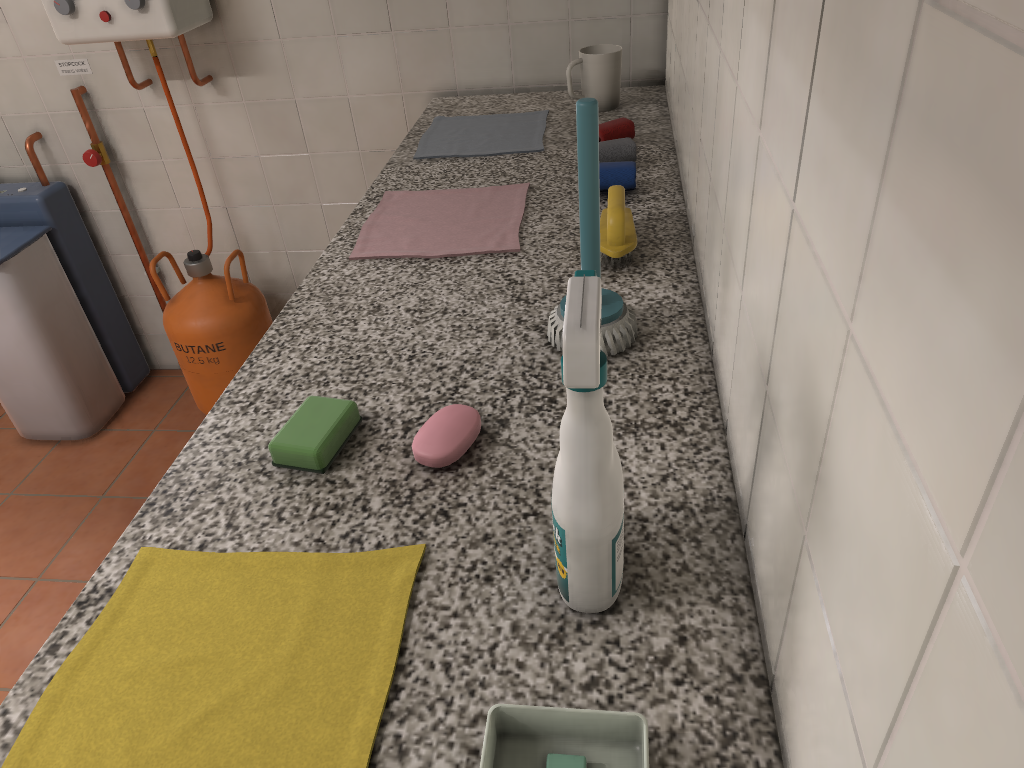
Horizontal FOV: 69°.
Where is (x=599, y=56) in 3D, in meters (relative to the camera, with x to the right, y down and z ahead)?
(0.197, -0.739, 1.670)

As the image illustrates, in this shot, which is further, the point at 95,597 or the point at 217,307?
the point at 217,307

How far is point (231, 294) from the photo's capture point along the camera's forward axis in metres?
2.117

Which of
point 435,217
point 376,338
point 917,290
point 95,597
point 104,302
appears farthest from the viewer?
point 104,302

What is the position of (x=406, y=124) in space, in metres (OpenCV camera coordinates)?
(-0.292, -0.717, 2.046)

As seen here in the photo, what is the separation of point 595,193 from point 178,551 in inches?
22.74

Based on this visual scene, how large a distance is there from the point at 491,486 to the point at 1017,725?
1.859 feet

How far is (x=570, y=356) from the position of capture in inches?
19.24

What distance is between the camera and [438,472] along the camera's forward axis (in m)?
0.780

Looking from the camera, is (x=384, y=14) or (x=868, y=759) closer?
(x=868, y=759)

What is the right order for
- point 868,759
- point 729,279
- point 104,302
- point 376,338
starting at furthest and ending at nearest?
point 104,302, point 376,338, point 729,279, point 868,759

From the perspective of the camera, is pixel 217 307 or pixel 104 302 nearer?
pixel 217 307

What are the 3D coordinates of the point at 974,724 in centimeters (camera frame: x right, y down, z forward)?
(15.1, 11.1, 24.1)

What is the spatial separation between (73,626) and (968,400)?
2.331ft

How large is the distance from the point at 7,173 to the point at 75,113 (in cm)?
35.2

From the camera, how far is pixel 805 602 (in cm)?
45.9

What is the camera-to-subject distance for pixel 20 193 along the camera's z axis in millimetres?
2180

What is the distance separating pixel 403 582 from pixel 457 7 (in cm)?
164.0

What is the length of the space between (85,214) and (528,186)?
167.7 cm

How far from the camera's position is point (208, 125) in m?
2.115

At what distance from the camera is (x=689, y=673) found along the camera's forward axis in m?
0.571

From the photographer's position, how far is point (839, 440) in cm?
39.0

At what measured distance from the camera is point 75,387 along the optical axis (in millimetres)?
2294
